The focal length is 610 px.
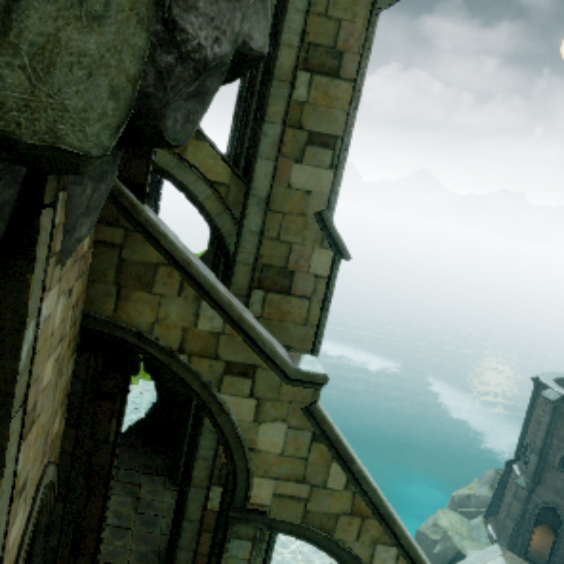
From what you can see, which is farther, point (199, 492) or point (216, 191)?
point (199, 492)

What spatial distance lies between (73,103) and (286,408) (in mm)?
7788

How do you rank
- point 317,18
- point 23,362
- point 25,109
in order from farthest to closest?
point 317,18, point 23,362, point 25,109

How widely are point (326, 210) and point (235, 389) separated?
561cm

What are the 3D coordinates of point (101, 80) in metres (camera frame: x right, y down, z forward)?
(-1.56, -1.73, 5.02)

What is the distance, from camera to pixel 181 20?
628cm

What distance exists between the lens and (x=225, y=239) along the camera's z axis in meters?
14.8

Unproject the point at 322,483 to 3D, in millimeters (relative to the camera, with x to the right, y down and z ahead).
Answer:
(706, 3777, 11893)

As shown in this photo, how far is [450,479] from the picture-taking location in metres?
79.7

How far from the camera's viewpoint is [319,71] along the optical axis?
46.9ft

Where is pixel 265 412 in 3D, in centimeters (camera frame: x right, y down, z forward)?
(-36, 239, 1142)

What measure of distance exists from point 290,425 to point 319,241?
17.2ft

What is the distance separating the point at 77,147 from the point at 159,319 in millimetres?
5967

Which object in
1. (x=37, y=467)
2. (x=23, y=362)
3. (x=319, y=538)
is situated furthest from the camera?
(x=319, y=538)

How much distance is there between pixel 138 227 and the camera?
10.2 m

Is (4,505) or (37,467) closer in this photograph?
(4,505)

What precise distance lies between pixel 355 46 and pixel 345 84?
889mm

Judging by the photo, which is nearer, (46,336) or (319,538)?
(46,336)

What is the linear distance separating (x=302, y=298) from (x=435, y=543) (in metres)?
30.2

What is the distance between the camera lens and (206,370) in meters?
11.1

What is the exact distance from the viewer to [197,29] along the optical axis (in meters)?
6.49

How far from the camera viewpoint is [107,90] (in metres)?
5.09

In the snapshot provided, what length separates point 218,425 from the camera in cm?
1139
